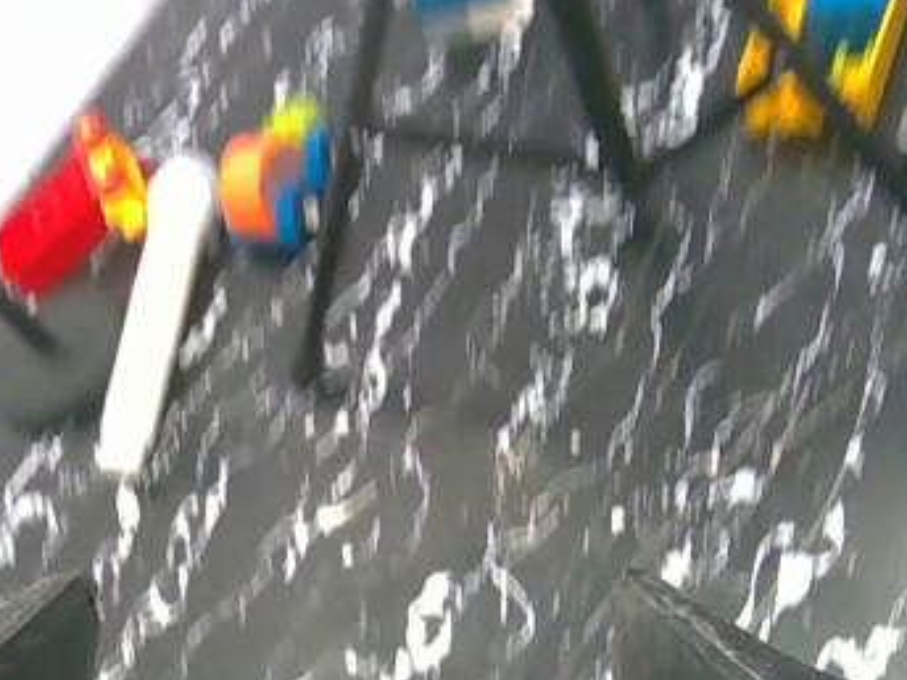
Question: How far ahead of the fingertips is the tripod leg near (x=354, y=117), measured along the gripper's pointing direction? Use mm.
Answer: 340

